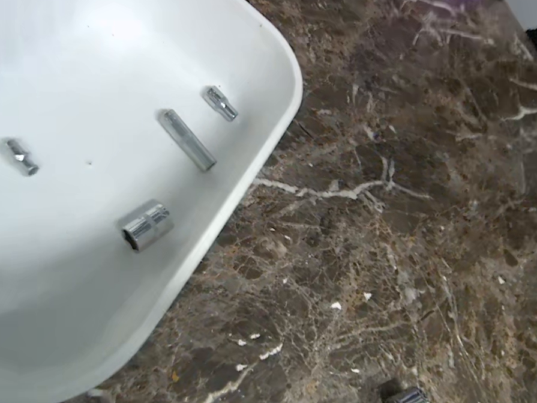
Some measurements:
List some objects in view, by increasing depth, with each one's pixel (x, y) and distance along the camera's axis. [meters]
1. silver metal socket: [151, 220]; 0.235 m
2. silver metal socket: [171, 122]; 0.263 m

